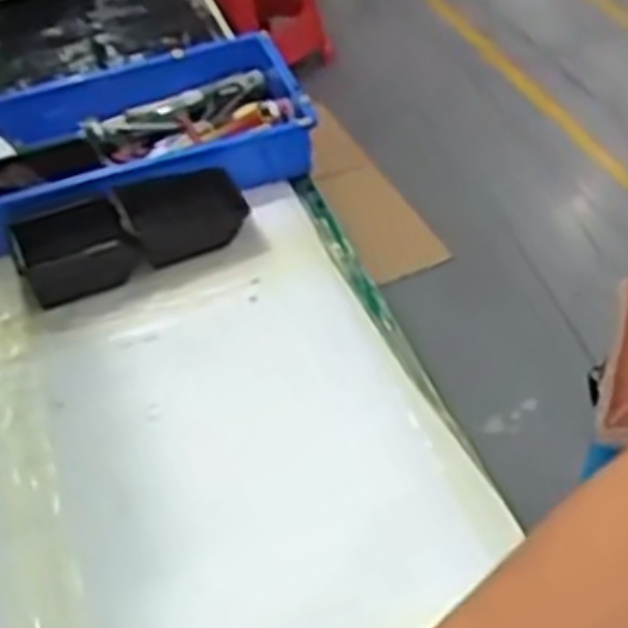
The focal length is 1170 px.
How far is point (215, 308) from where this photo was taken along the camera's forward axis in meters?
1.258

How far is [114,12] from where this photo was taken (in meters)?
1.929

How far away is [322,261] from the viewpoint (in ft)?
4.272

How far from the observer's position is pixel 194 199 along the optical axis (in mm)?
1350

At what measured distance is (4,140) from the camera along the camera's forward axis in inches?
59.48

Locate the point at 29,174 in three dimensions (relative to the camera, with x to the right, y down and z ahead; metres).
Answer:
(-0.351, -0.172, 1.435)

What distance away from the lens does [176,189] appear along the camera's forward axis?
1.357m

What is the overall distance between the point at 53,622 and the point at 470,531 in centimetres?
35.0

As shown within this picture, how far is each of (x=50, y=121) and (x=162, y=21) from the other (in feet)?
1.525

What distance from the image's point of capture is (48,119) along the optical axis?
155.3 cm

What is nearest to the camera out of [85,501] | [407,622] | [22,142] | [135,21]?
[407,622]

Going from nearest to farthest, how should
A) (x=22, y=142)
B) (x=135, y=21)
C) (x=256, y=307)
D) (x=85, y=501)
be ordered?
(x=85, y=501)
(x=256, y=307)
(x=22, y=142)
(x=135, y=21)

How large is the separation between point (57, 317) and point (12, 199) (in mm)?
199

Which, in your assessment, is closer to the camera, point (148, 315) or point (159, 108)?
point (148, 315)

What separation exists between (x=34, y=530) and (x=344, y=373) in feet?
1.051

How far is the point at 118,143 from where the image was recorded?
148.2 centimetres

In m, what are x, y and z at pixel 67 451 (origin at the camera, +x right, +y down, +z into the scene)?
(-0.231, 0.129, 1.084)

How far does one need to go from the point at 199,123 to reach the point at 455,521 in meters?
0.742

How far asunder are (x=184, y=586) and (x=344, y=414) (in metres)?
0.214

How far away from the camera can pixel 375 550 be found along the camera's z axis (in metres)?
0.977

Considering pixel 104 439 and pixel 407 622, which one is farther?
pixel 104 439

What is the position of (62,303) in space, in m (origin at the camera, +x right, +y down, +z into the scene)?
(-0.280, -0.011, 1.290)

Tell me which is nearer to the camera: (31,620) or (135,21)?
(31,620)
